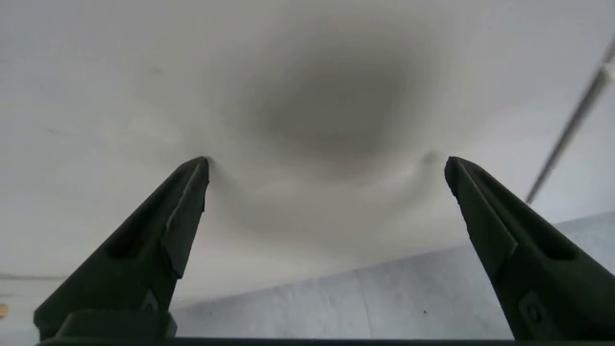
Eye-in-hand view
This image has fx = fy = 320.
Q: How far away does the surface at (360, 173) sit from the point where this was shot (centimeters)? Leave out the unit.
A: 17.5
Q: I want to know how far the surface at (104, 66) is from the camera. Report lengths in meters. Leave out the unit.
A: 0.090
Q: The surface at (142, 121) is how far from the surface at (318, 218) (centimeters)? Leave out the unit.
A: 14.9
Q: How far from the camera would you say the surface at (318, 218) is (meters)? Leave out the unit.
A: 0.234
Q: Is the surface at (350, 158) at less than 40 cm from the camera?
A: Yep.
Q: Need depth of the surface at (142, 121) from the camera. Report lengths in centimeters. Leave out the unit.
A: 11.2
